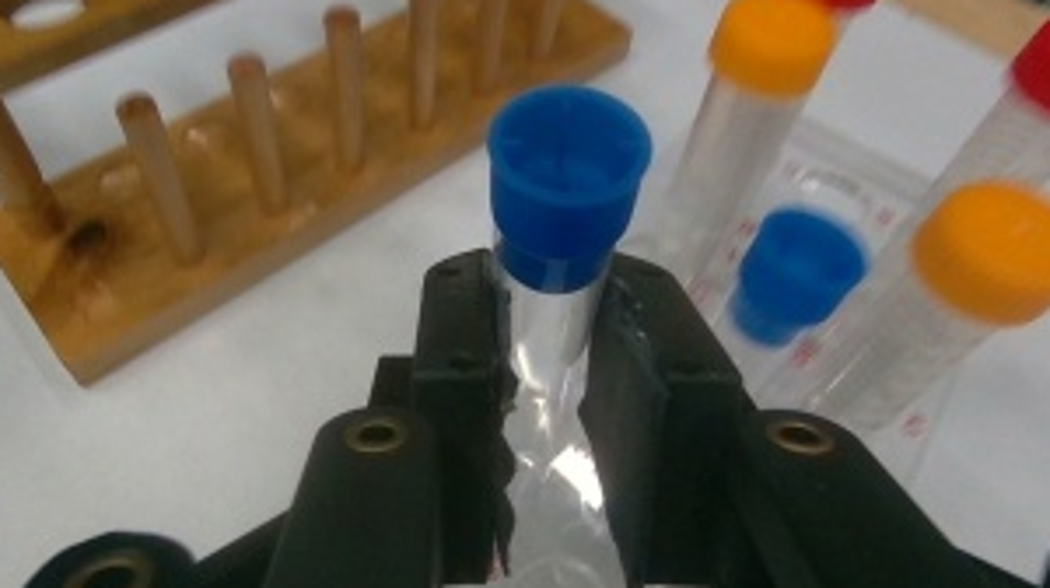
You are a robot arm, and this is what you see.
### Putting the orange cap at pixel [1002, 253] and the blue cap at pixel [568, 138] in a lunchbox without changing their sideways order in the image, on which side does the orange cap at pixel [1002, 253] end up: left or right?
Right.

### Of the orange cap at pixel [1002, 253] or the blue cap at pixel [568, 138], which would a right-moving sweep hit last?
The orange cap.

### Towing the orange cap at pixel [1002, 253] and the blue cap at pixel [568, 138] away from the lens together, is the orange cap at pixel [1002, 253] the trailing one?
No.

